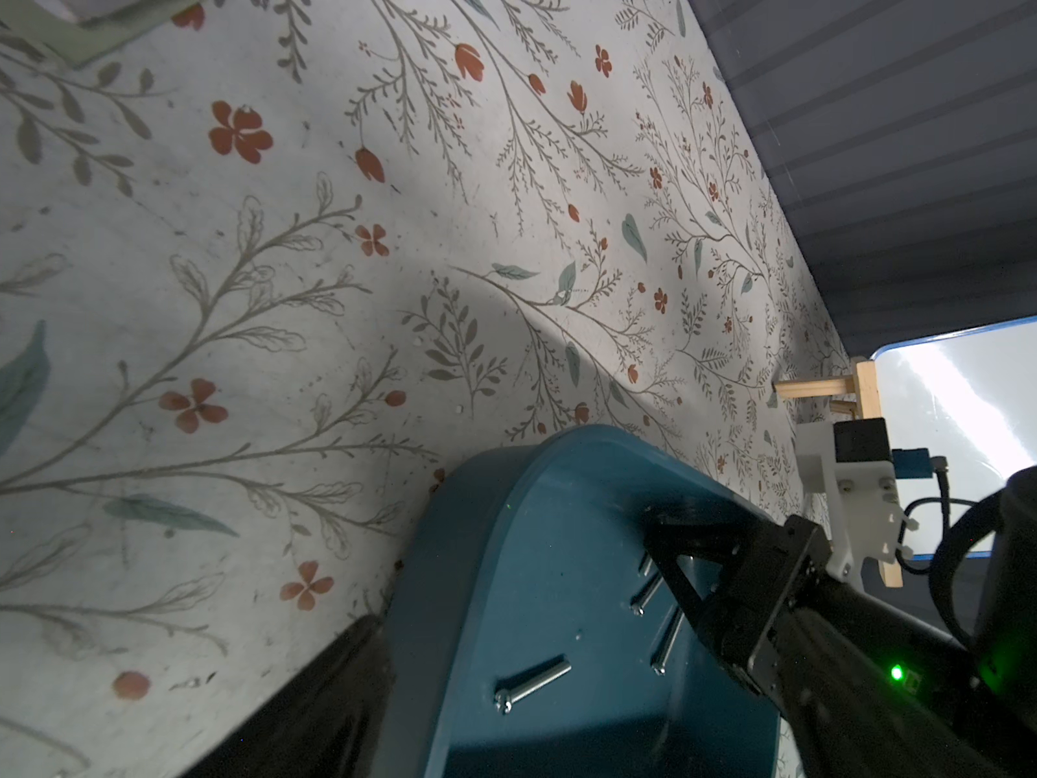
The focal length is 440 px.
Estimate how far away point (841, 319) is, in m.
0.678
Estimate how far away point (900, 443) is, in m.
0.413
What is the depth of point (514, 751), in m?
0.189
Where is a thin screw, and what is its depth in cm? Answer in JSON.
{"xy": [505, 695], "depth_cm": 18.5}
